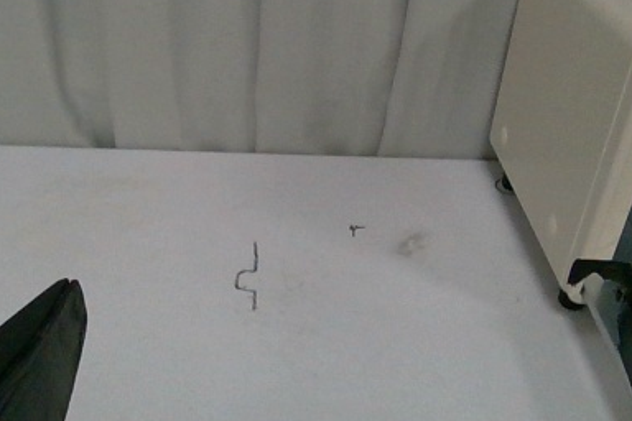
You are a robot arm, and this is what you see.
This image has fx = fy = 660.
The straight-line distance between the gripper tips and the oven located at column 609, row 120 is 12.8 inches.
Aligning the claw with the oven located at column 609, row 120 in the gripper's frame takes 7.1 inches to the right and 4.1 inches down.
